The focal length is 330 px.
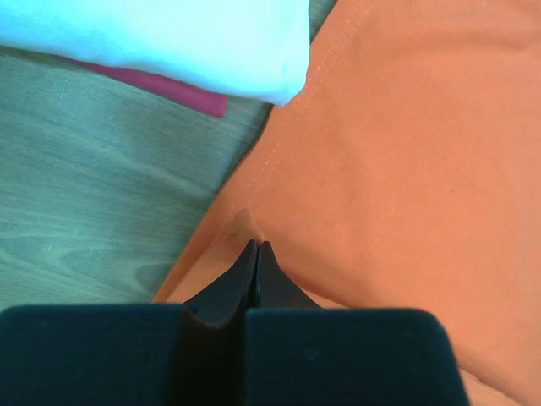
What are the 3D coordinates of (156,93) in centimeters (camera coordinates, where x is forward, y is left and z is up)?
(15.4, 5.4, 5.3)

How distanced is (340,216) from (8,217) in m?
0.174

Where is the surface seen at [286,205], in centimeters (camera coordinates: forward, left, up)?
(19.3, -0.8, 0.1)

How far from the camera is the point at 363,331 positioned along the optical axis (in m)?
0.031

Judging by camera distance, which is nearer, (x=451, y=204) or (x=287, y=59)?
(x=287, y=59)

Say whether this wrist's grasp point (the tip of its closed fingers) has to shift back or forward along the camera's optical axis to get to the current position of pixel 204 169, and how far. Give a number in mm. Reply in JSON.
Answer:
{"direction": "forward", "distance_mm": 26}

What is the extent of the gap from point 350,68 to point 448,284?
0.572 feet

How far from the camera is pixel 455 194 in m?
0.230

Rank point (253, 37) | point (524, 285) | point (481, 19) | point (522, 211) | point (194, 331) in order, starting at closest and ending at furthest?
point (194, 331) → point (253, 37) → point (481, 19) → point (522, 211) → point (524, 285)

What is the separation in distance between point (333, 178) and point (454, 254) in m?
0.119

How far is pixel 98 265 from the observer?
170 millimetres

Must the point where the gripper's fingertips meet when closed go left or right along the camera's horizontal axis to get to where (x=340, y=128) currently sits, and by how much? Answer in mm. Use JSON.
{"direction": "right", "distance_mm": 46}

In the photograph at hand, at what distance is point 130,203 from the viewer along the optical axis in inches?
6.60

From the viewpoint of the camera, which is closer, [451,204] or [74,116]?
[74,116]

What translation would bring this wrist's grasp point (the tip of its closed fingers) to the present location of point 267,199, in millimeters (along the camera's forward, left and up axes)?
(39, -3, 23)

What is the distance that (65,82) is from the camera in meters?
0.147

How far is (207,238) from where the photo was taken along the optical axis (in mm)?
183

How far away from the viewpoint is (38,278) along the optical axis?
16.3 centimetres

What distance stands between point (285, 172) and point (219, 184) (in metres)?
0.037

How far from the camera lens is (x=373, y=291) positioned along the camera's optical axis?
0.747 feet

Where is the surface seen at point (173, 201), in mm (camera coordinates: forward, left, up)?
(174, 52, 3)

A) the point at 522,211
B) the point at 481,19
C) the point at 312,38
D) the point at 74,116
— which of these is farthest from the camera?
the point at 522,211

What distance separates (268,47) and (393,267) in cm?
16.9

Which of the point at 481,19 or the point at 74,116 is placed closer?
the point at 74,116

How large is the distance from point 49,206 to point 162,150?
5.9 cm

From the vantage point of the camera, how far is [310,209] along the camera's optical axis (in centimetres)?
19.9

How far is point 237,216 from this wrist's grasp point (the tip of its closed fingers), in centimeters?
4.0
